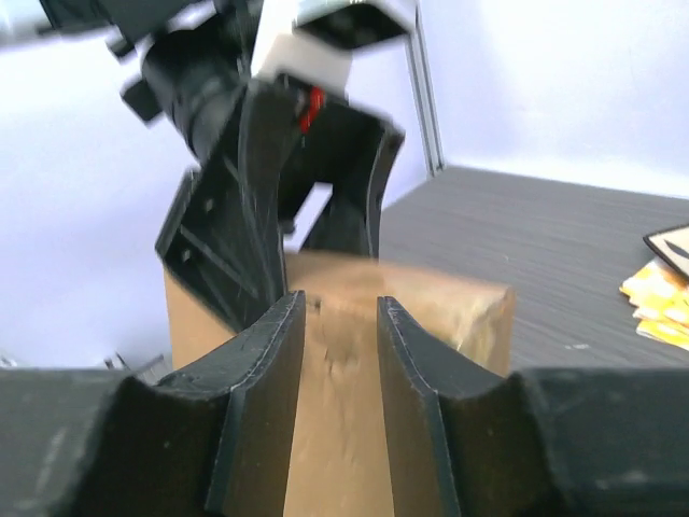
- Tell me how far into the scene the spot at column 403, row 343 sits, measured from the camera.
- It's roughly 101 mm from the lens.
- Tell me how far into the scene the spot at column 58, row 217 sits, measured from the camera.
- It's roughly 541 mm from the lens.
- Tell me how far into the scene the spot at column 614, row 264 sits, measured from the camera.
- It's roughly 514 mm from the lens.
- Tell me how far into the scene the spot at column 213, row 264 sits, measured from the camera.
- It's roughly 193 mm from the lens.
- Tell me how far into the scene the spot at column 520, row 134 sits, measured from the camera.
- It's roughly 758 mm from the lens.
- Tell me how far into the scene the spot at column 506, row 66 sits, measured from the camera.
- It's roughly 712 mm from the lens.
